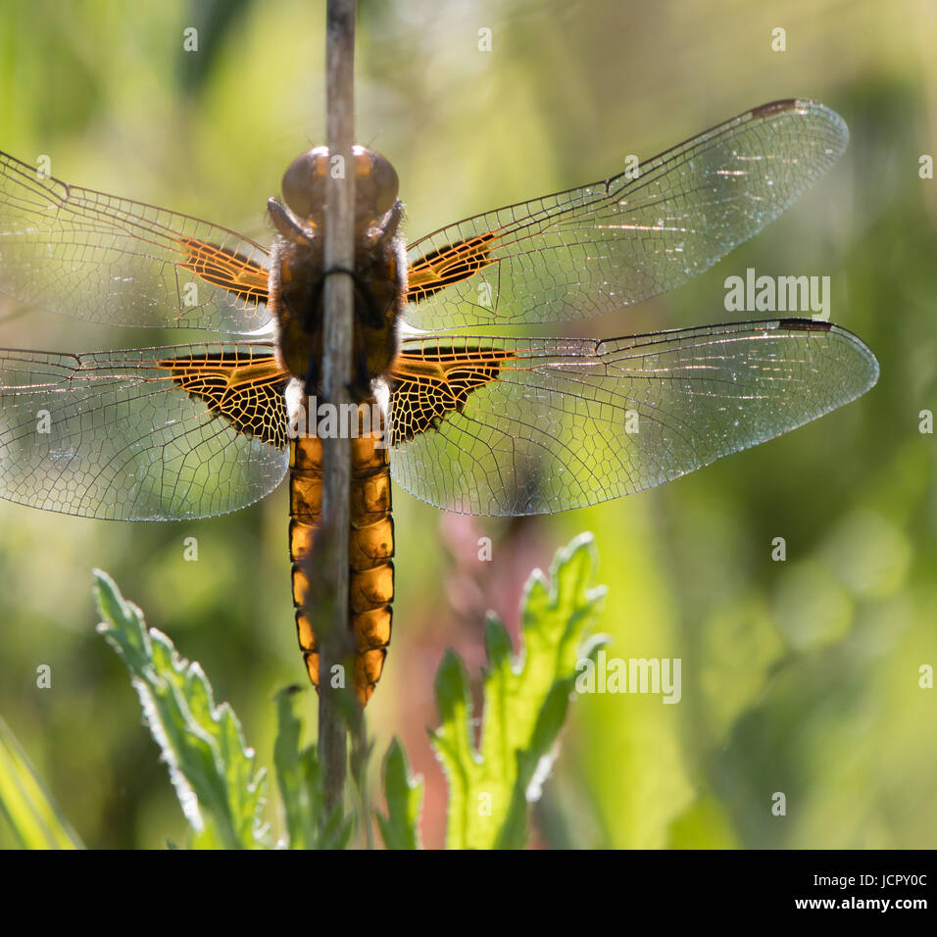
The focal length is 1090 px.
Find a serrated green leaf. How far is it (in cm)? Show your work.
Position in the image: (514, 705)
Edges: (458, 848), (582, 534)
Size in the image = sqrt((582 - 458)**2 + (848 - 534)**2) = 338 px
Physical size ~ 2.0 cm
Distance = focal length * physical size / size in the image = 1090 * 2.0 / 338 = 6.4 cm
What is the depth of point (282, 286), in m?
0.08
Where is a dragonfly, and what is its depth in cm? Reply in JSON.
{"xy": [402, 344], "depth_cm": 8.2}
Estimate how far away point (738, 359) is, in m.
0.08
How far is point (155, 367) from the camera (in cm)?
8.4
